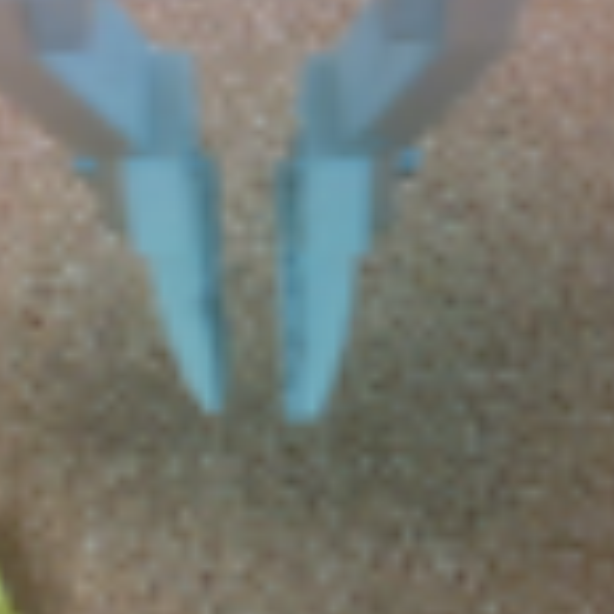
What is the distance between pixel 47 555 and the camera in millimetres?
233

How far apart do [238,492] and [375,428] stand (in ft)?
0.11

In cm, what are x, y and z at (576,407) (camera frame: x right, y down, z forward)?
(6.0, 2.3, 25.0)

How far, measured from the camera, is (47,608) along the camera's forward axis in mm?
227

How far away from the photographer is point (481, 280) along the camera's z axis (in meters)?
0.27

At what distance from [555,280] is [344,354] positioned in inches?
2.15

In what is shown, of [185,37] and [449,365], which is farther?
[185,37]

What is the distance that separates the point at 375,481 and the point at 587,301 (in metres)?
0.07

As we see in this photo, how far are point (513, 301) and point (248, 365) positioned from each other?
6.4cm

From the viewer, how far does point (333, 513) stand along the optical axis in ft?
0.78

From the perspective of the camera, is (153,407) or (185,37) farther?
(185,37)

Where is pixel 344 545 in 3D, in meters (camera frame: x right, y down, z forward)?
(0.008, 0.050, 0.233)

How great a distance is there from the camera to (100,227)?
0.909 ft

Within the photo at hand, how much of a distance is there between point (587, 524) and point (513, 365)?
1.57 inches

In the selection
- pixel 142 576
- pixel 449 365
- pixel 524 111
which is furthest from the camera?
pixel 524 111

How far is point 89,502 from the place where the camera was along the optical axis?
0.782 ft

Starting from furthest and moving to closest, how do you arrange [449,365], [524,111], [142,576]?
[524,111] → [449,365] → [142,576]

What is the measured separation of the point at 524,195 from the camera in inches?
11.01

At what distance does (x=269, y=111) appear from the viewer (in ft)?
0.96

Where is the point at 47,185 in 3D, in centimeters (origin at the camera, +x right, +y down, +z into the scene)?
(-6.6, -3.1, 28.4)

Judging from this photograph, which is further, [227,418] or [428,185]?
[428,185]

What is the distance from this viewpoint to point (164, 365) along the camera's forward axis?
256 millimetres

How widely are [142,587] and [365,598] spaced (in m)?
0.05
